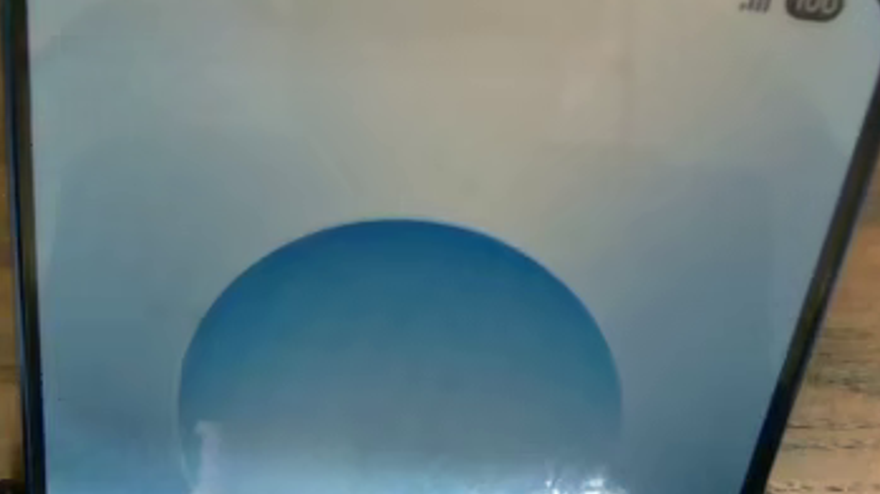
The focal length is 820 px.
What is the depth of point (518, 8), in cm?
6.9
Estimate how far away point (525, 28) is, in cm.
7.0
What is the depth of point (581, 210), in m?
0.076
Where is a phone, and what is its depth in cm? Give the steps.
Position in the image: (434, 172)
Edges: (16, 272), (838, 272)
Apparent size = 838 - 16 = 822 px
Physical size ≈ 8.0 cm
Distance from the camera = focal length · physical size / apparent size = 820 · 8.0 / 822 = 8.0 cm
